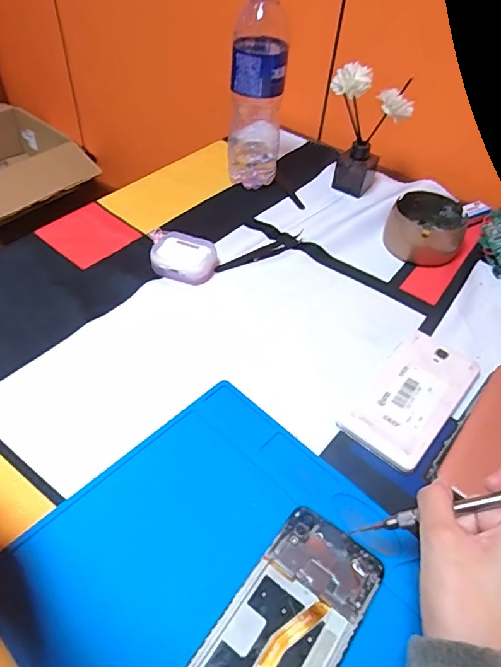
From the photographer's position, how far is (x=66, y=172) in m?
1.026

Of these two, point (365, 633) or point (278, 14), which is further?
point (278, 14)

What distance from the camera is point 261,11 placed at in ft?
1.648

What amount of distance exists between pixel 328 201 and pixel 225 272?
207 mm

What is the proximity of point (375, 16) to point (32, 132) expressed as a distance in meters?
0.871

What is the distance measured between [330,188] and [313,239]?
0.127m

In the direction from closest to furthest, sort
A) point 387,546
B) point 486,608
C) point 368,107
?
point 486,608
point 387,546
point 368,107

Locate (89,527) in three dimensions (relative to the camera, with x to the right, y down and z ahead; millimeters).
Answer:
(-113, 136, 335)

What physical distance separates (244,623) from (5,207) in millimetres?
1000

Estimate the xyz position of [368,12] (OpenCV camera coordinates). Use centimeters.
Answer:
(16.4, -44.9, 66.5)

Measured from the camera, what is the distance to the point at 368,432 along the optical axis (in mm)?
388

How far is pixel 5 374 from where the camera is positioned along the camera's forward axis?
41.2cm

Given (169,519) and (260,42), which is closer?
(169,519)

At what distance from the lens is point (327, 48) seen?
677 millimetres

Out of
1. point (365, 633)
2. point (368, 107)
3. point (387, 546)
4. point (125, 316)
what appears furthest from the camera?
point (368, 107)

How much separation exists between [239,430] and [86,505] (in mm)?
125

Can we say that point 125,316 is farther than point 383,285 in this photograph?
No

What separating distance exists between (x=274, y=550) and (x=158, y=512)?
8.9 cm

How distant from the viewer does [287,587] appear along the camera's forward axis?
0.309 meters

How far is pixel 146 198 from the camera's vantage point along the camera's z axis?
2.108ft

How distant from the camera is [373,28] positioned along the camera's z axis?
685 millimetres

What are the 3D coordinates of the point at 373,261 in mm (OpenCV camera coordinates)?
(142, -83, 549)

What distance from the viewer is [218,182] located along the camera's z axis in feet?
2.139
